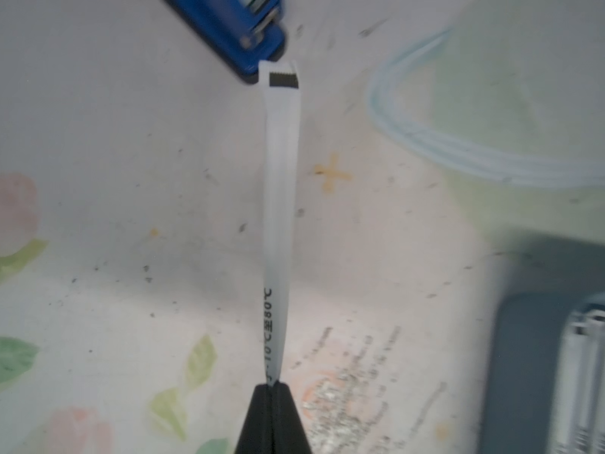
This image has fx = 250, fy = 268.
Estimate depth: the stapler at pixel 241,34. Report lengths in inches. -> 5.3 inches.
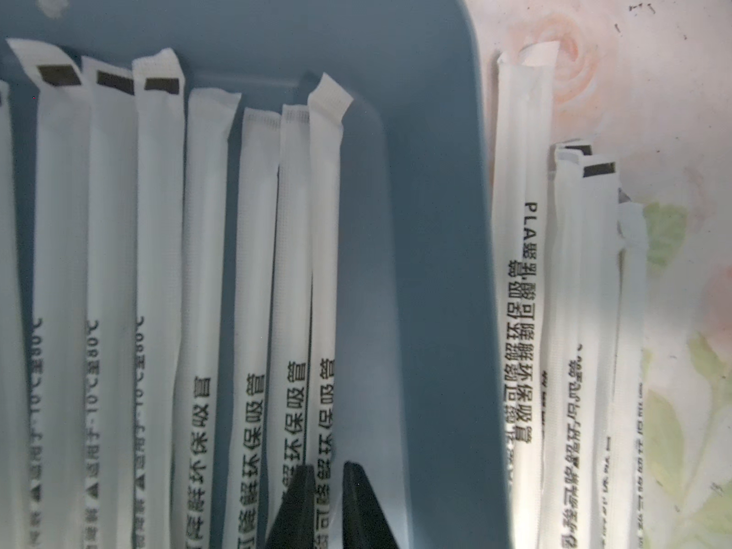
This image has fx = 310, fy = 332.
Estimate depth: the storage box at pixel 420,239. Report lengths in inches. -> 3.9 inches.
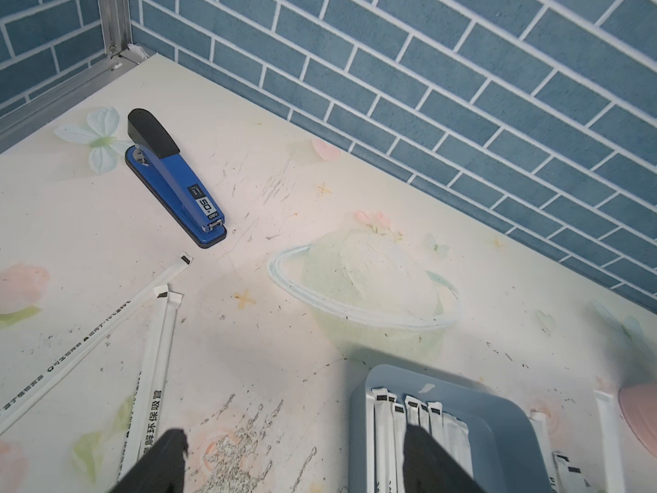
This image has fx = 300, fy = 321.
Estimate depth: the blue-and-black stapler at pixel 174,182. Report lengths in inches. -> 11.8 inches.
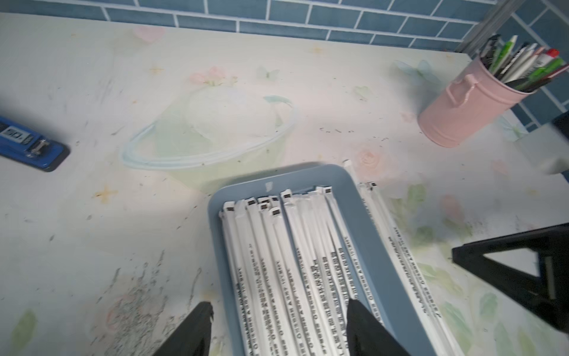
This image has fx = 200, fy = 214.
Estimate depth: the storage box at pixel 364,237. Report lengths in inches. -> 9.9 inches.
